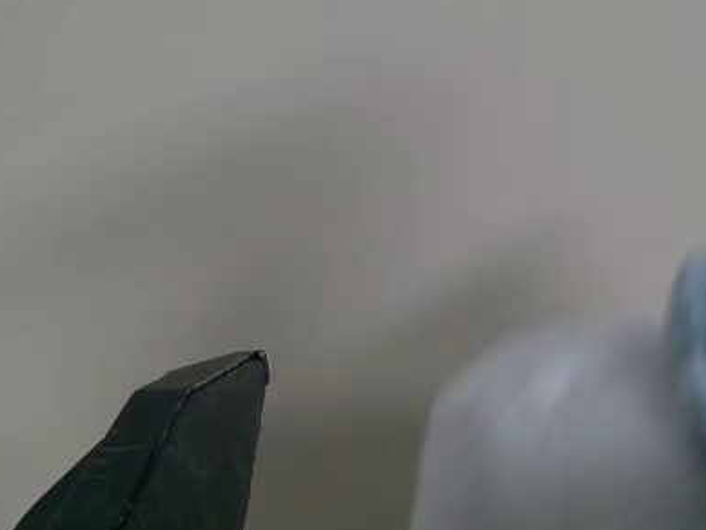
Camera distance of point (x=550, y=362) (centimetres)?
10.1 centimetres
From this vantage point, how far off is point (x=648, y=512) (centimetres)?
8.4 centimetres
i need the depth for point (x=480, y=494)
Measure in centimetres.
9.4 centimetres
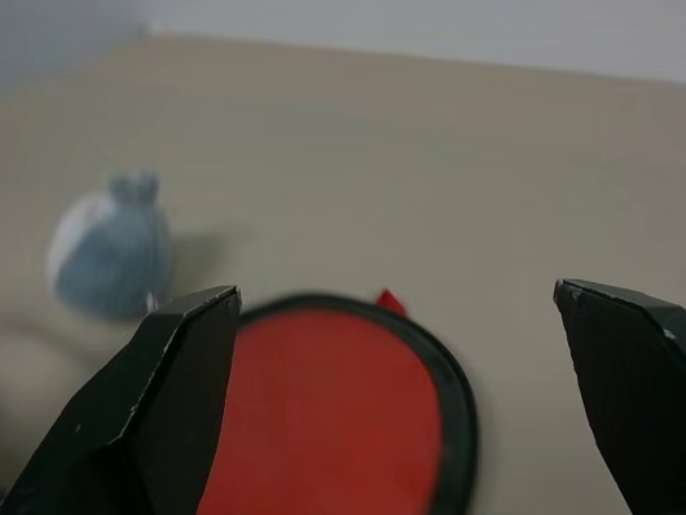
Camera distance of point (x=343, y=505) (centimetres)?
22.1 centimetres
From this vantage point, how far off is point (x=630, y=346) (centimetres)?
7.8 centimetres
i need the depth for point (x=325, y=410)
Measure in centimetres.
25.8 centimetres
